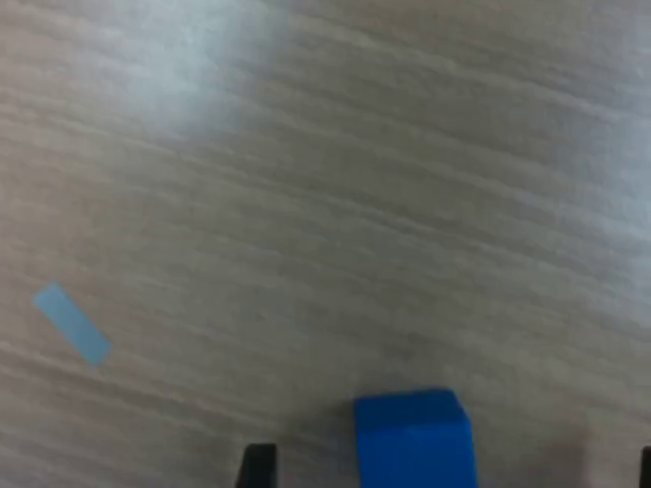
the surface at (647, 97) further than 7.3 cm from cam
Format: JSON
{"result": true}
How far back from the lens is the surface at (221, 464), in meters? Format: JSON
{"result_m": 0.164}
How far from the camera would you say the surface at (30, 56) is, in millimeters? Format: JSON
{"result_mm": 159}
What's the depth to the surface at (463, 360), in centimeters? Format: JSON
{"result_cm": 16.3}
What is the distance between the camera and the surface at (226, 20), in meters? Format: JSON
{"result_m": 0.158}
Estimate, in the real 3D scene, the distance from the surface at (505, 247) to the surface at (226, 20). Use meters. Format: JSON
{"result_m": 0.092}
